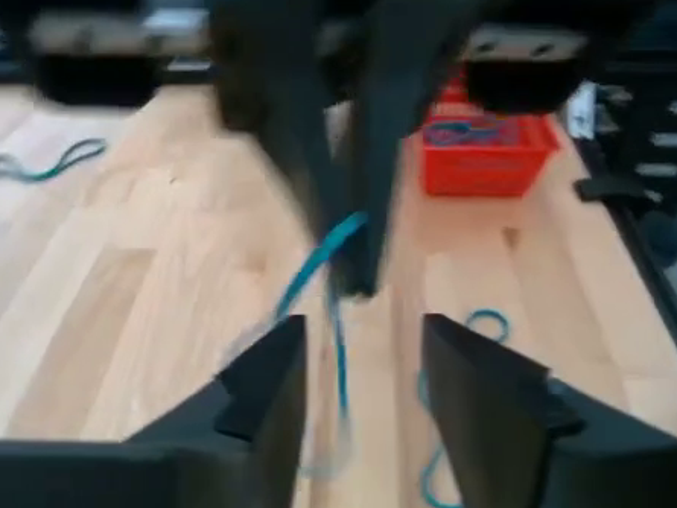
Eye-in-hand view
### Which lies at a shorter distance from the camera: pixel (105, 155) or pixel (654, 47)?
Pixel (105, 155)

### What's the z-distance of pixel (353, 484) from the camera (centimetres)?
26 cm

### What depth would a depth sensor at the camera report for pixel (131, 396) (centimetres)?
30 cm

### Which is further into the scene, pixel (563, 35) or pixel (432, 25)?
Pixel (563, 35)

### pixel (292, 438) further than 4.7 cm from cam
Yes or no?
Yes

### What distance is there between pixel (432, 25) and pixel (131, 396) (centimetres)?
27 cm

